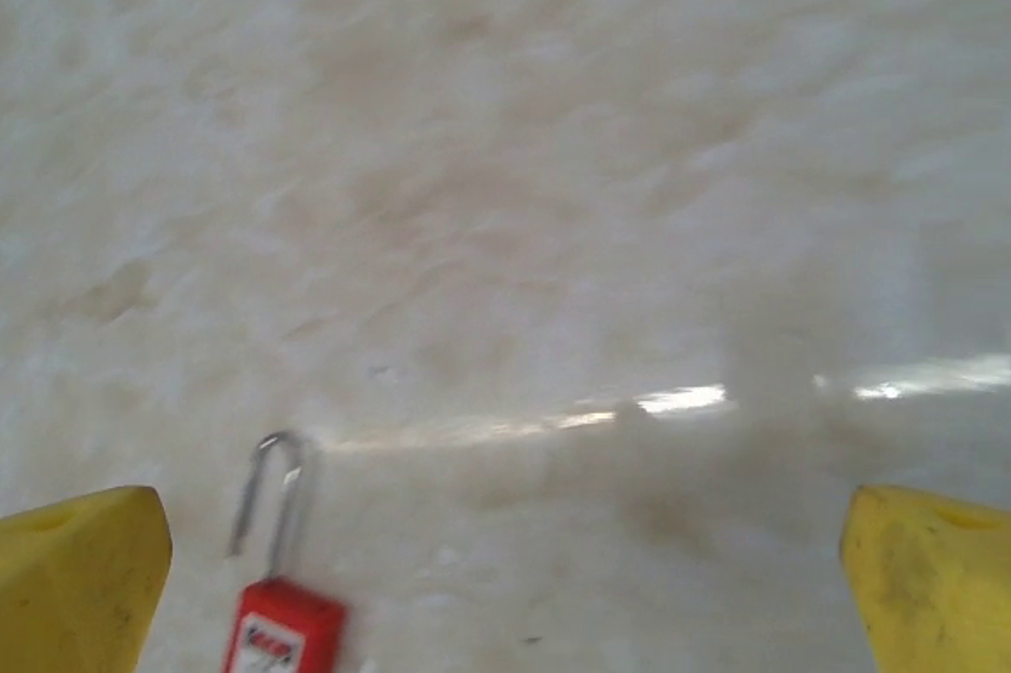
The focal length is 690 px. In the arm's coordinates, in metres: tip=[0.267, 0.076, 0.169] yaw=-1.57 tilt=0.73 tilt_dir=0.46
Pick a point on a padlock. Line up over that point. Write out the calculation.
Padlock: pixel (283, 630)
Where the gripper would land: (668, 442)
Error right in the picture: about -0.145 m
Error up in the picture: about -0.071 m
Picture right, in the arm's axes = (cos(yaw), sin(yaw)) = (cos(-1.57), sin(-1.57)) = (0.001, -1.000)
Picture up, in the arm's axes = (-sin(yaw), cos(yaw)) = (1.000, 0.001)
Move = error right * picture right + error up * picture up = -0.145 * (0.001, -1.000) + (-0.071) * (1.000, 0.001) = (-0.071, 0.145) m
Target = tip + move = (0.267, 0.076) + (-0.071, 0.145) = (0.196, 0.221) m
Length of the move = sqrt((-0.071)^2 + 0.145^2) = 0.161 m
Lined up before moving (within 0.02 m)? 0.161 >= 0.02, so no
